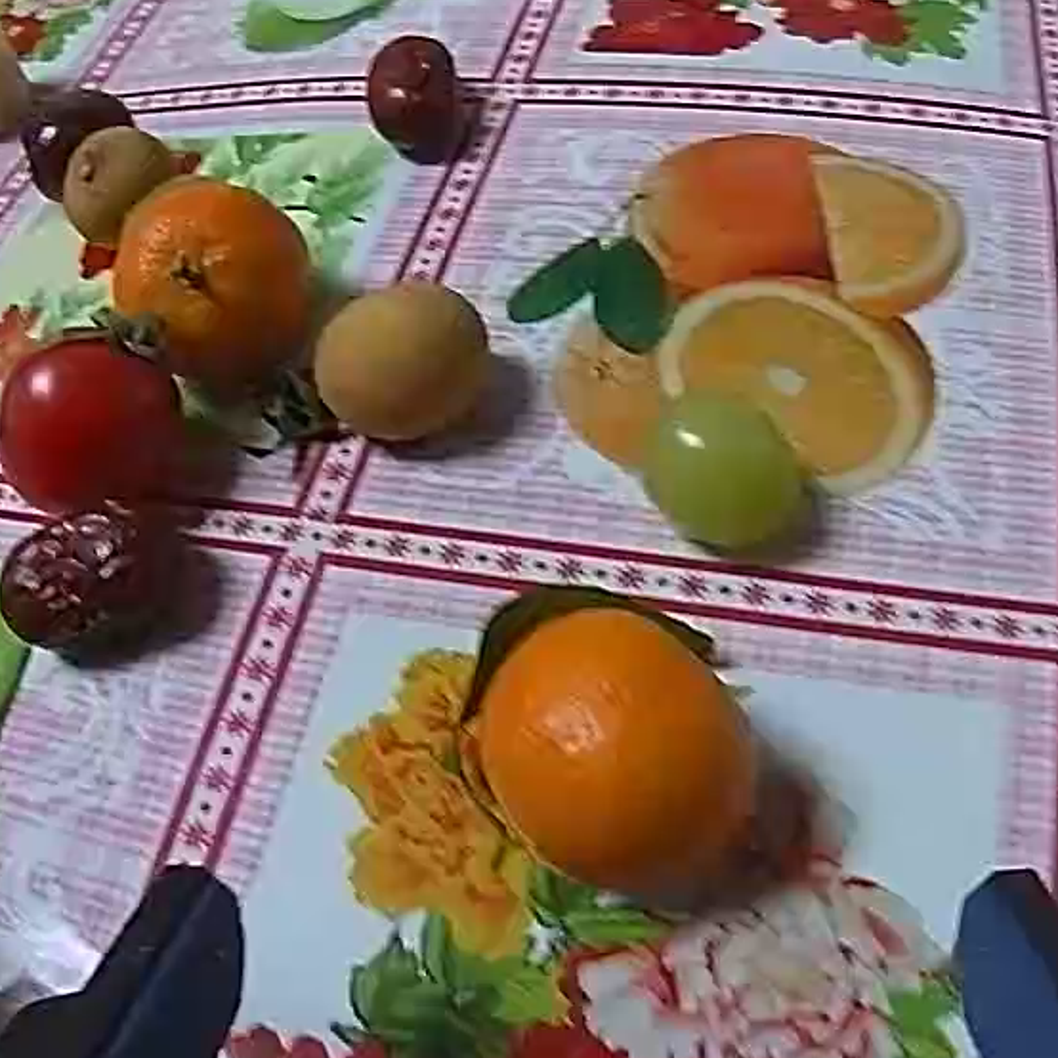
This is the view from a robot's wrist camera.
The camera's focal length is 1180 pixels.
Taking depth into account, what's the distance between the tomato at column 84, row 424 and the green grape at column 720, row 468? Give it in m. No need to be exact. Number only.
0.10
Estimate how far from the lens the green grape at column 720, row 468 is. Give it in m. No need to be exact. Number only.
0.17
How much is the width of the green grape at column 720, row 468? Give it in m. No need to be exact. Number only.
0.02
